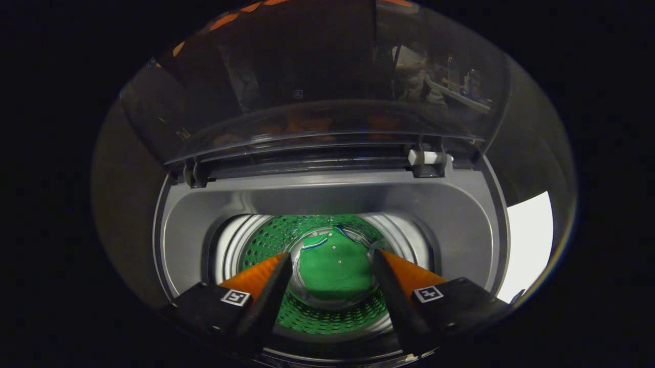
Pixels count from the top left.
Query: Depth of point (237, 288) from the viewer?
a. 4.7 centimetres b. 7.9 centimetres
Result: b.
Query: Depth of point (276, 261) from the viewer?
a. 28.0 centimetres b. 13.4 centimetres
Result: b.
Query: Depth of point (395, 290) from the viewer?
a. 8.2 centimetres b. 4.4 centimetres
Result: a.
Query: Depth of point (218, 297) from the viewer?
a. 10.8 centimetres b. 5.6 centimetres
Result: b.
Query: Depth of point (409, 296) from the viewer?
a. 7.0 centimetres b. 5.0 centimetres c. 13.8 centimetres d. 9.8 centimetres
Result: a.
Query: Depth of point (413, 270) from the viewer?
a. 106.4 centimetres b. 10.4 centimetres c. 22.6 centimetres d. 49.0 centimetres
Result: b.
